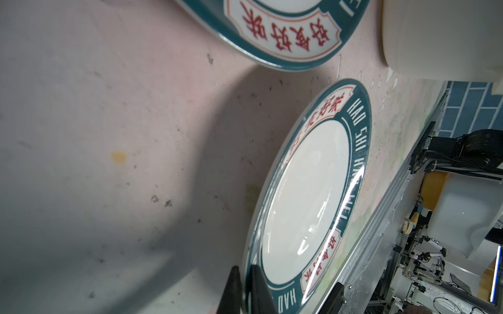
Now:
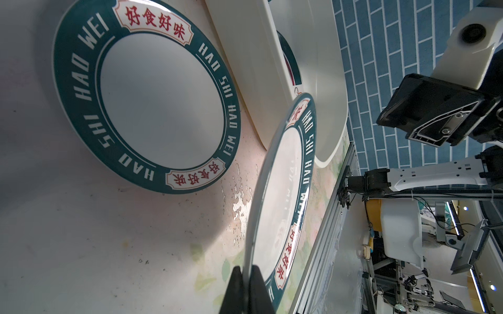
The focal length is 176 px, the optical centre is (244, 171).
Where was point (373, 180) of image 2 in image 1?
[477, 147]
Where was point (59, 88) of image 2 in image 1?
out of view
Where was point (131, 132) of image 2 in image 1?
out of view
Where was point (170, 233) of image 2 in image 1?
[215, 157]
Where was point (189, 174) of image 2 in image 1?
[273, 24]
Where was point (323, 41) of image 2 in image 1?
out of view
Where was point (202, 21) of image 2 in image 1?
out of view
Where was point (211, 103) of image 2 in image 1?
out of view
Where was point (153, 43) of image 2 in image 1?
out of view
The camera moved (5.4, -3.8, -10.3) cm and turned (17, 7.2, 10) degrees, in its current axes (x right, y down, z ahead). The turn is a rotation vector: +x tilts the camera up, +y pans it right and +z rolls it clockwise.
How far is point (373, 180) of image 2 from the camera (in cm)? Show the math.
Match in image 1: (477, 147)
Lens distortion: small
Without the rotation = (477, 147) rotated by (-17, -7.2, -10) degrees = (418, 167)
Shift in x = 418 - 373 = 45 px
Pixels from centre = 418 - 244 = 174 px
Depth = (focal length * move right - pixels from centre * move ahead) / shift = (176 * 5.4 - 174 * (-10.3)) / 45 = (950.4 - (-1792.2)) / 45 = 2742.6 / 45 = 60.9 cm
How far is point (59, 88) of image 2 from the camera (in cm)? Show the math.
Match in image 1: out of view, so can't triangulate
Estimated depth: about 11.9 cm
